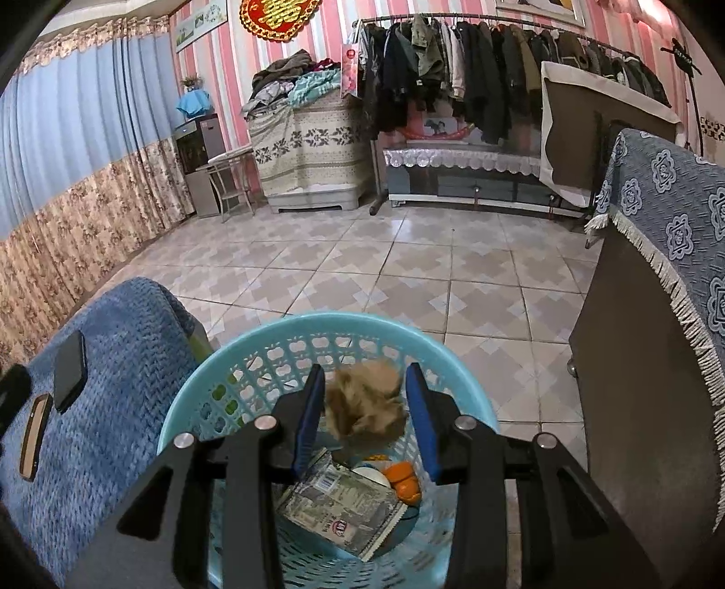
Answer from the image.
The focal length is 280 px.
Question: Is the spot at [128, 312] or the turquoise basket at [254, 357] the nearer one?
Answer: the turquoise basket at [254, 357]

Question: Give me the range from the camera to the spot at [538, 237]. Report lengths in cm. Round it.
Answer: around 133 centimetres

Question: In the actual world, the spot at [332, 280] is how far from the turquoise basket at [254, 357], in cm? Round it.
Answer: around 97 centimetres

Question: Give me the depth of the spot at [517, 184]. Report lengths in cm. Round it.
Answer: around 146 centimetres

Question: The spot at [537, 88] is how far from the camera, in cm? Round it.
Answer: around 93 centimetres

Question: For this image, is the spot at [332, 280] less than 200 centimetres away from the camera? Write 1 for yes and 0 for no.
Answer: 1

